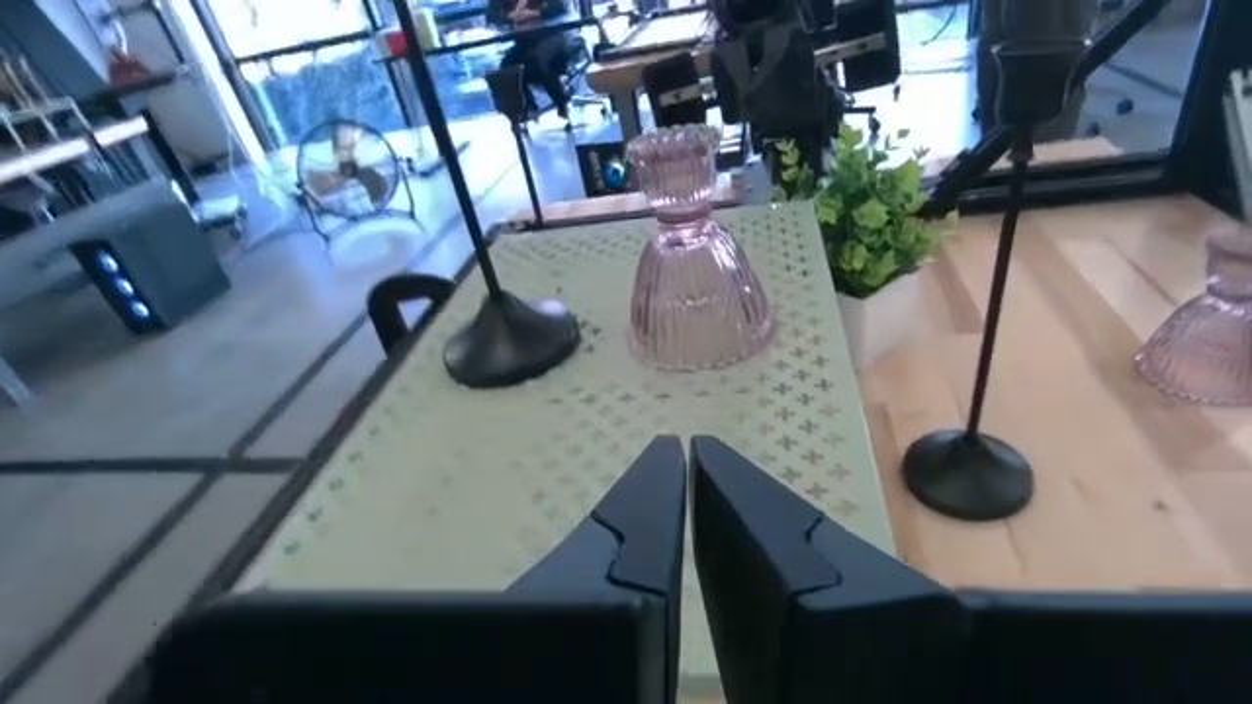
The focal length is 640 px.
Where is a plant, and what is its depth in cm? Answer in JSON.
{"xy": [867, 194], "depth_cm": 40.9}
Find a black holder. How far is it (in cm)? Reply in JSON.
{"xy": [519, 339], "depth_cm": 30.3}
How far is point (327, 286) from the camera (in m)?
3.193
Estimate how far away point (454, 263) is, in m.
3.103
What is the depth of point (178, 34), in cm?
406.3
